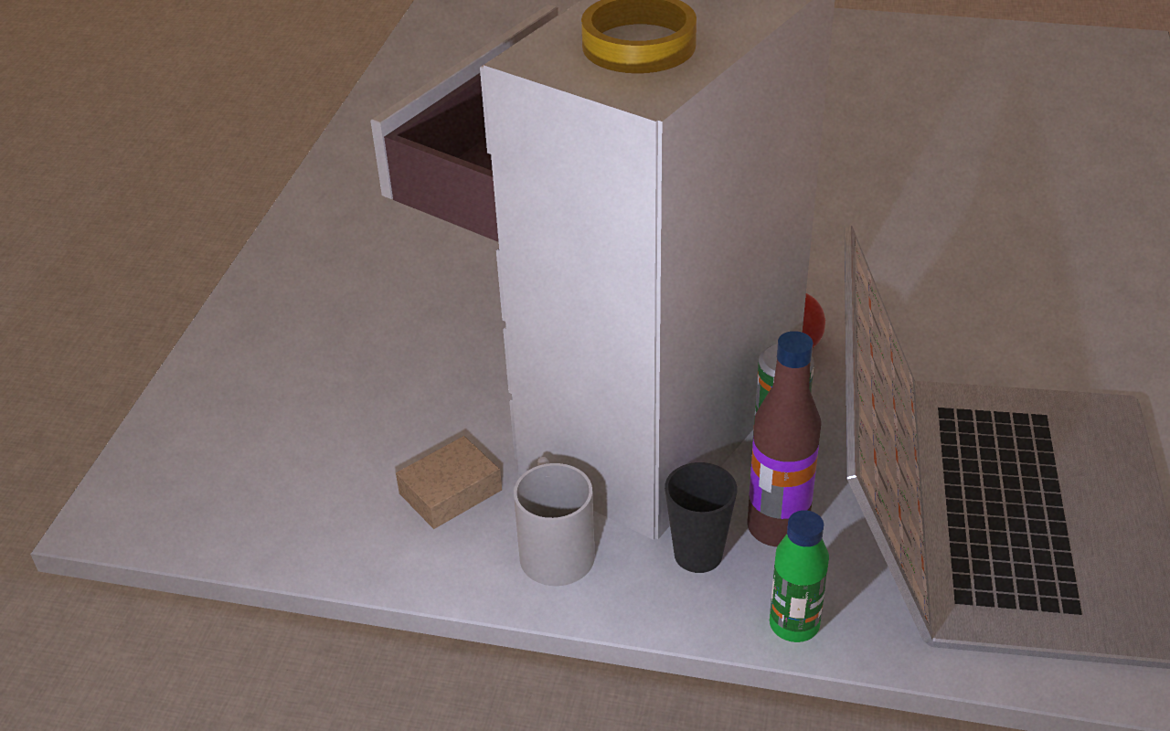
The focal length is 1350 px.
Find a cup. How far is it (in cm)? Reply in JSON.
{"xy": [699, 529], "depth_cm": 121.9}
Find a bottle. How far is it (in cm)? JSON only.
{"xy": [799, 578], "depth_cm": 114.9}
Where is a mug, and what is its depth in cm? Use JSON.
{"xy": [557, 538], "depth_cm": 122.0}
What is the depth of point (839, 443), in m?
1.395
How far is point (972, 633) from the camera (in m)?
1.192
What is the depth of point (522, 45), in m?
1.099
